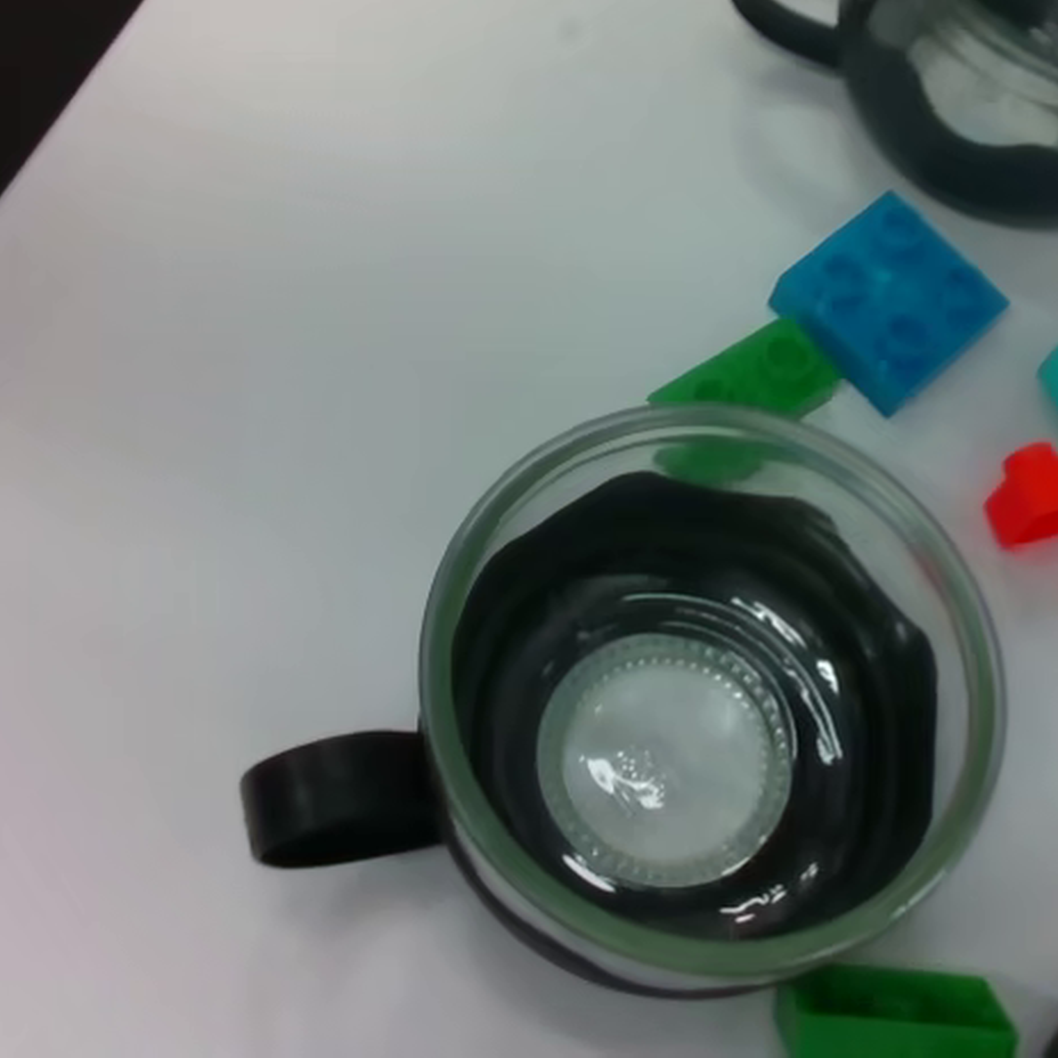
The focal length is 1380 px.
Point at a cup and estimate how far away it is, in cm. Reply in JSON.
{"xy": [705, 749], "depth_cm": 21.9}
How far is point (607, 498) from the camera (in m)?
0.202
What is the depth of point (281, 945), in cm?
19.8
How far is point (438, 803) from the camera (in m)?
0.181
